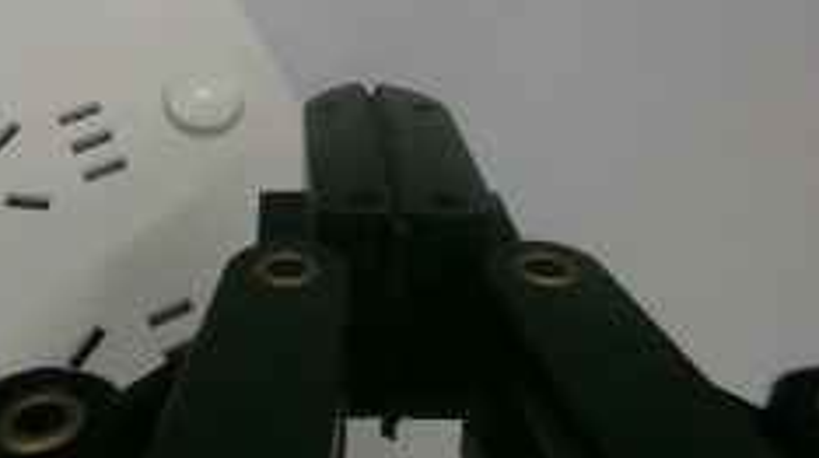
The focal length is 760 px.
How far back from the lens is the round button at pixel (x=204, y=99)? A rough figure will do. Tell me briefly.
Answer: Close to 15 cm.
